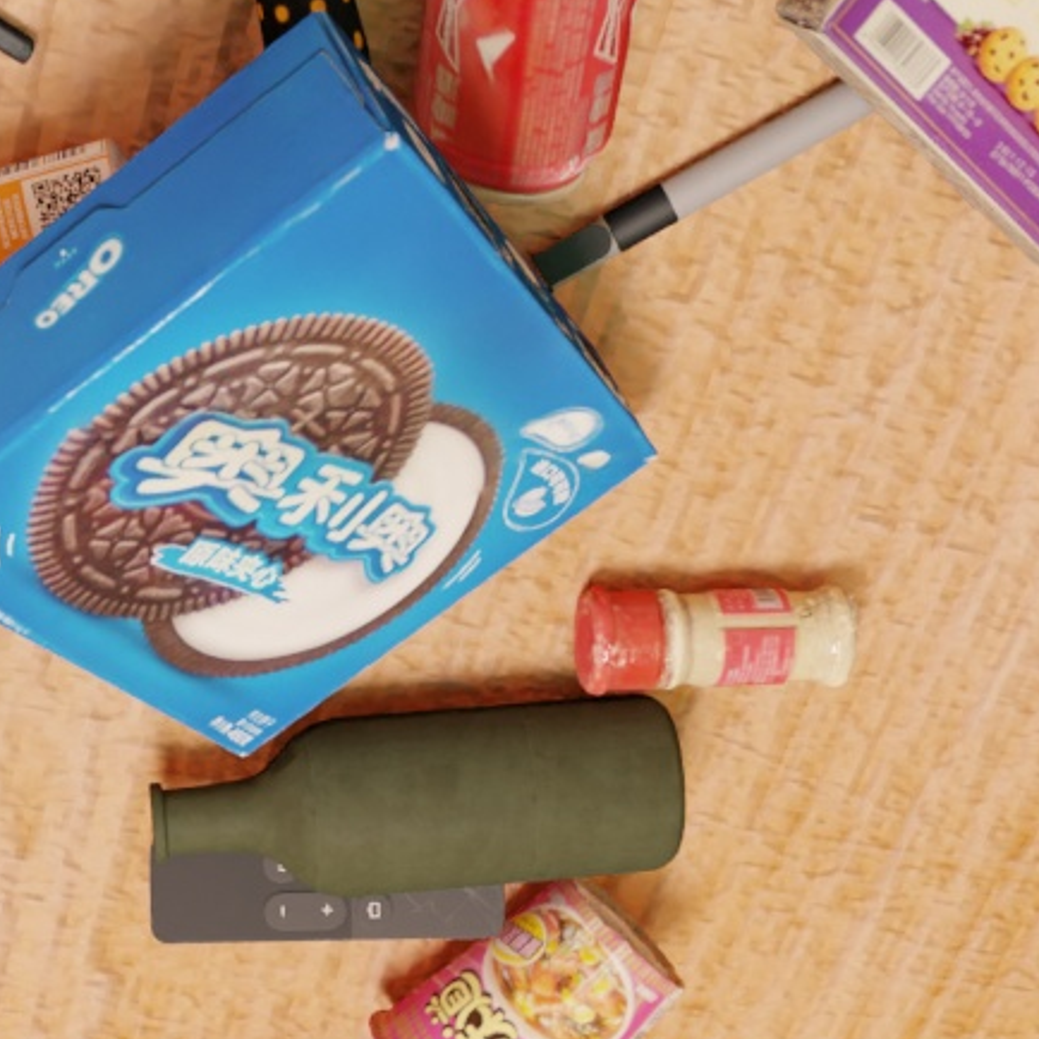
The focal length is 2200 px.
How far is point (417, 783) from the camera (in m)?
0.833
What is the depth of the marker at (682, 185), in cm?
76.9
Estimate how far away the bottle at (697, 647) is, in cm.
86.4
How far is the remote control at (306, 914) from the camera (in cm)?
90.5
